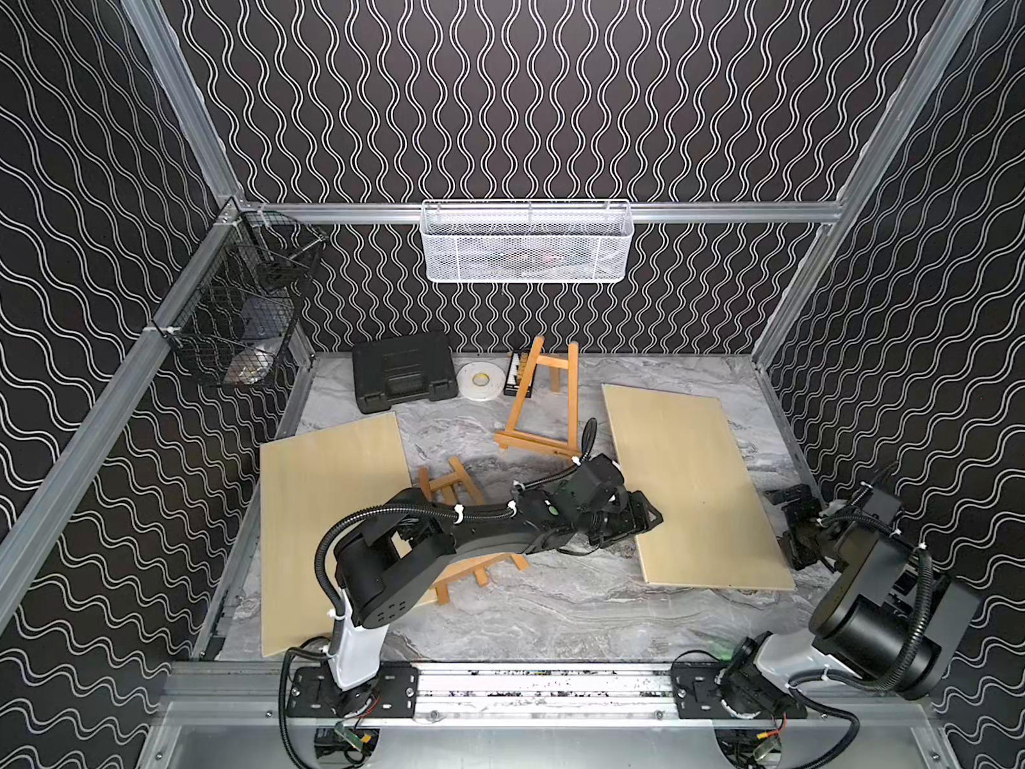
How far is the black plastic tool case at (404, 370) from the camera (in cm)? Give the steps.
Opposite edges: (356, 380), (453, 361)
Physical size ≈ 23.1 cm
Size in the image = √((453 - 356)² + (380 - 361)²) = 99 px
Focal length ≈ 480 px
Distance = focal length × physical size / size in the image = 480 × 23.1 / 99 = 112.0 cm
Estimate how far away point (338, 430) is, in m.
1.095
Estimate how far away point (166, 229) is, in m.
0.768
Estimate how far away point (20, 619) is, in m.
0.531
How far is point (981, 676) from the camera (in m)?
0.661
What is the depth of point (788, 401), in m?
1.151
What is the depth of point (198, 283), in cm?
79.1
